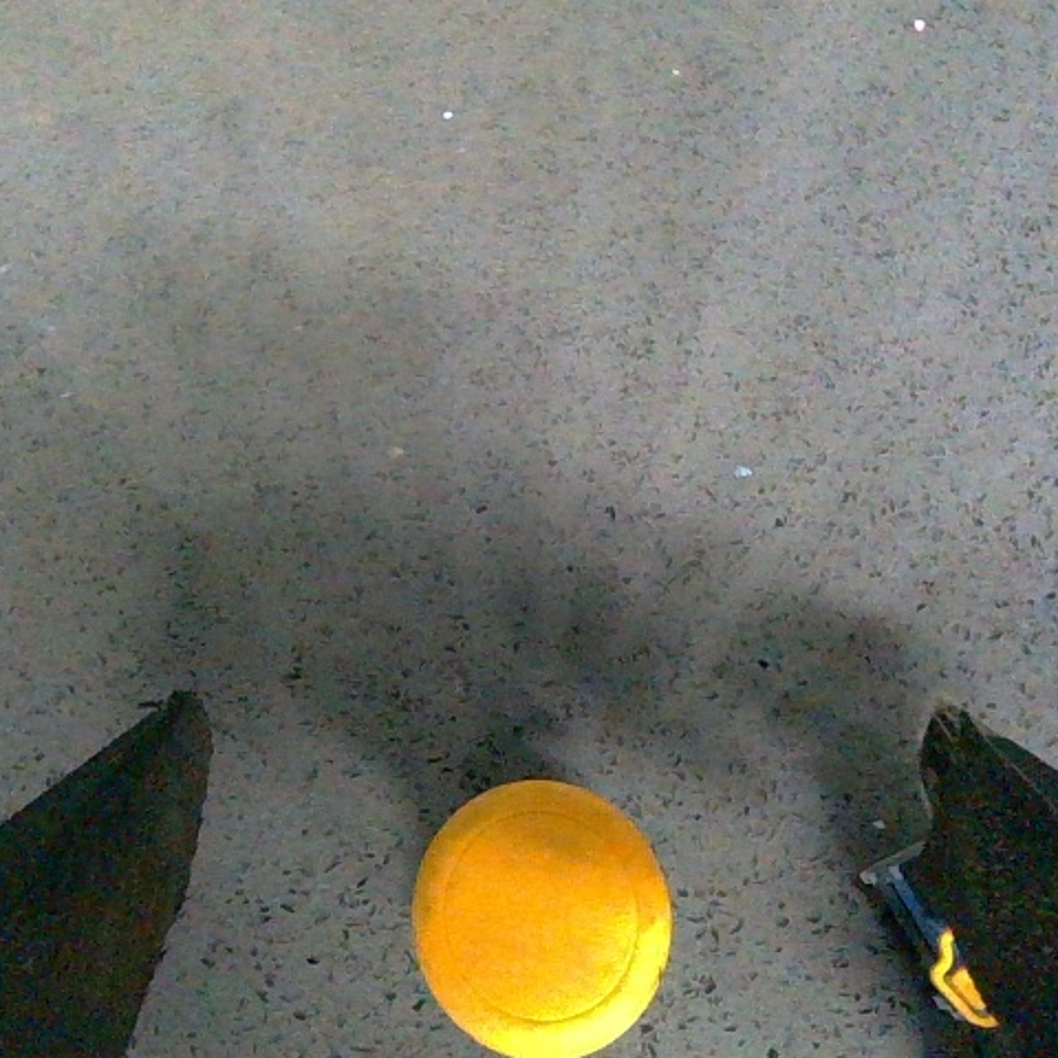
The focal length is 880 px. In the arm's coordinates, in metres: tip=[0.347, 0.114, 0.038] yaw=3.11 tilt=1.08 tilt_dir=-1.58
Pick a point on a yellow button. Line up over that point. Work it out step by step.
Yellow button: at (543, 915)
Where the gripper would land: (541, 812)
Gap right in the picture ≈ -0.001 m
Gap up in the picture ≈ -0.015 m
Picture right, in the arm's axes = (cos(yaw), sin(yaw)) = (cos(3.11), sin(3.11)) = (-1.000, 0.032)
Picture up, in the arm's axes = (-sin(yaw), cos(yaw)) = (-0.032, -1.000)
Move = gap right × picture right + gap up × picture up = -0.001 × (-1.000, 0.032) + (-0.015) × (-0.032, -1.000) = (0.001, 0.015) m
New position = tip + move = (0.347, 0.114) + (0.001, 0.015) = (0.348, 0.129) m
Distance to move = √(0.001² + 0.015²) = 0.015 m
Lined up to begin with (within 0.02 m)? 0.015 < 0.02, so yes
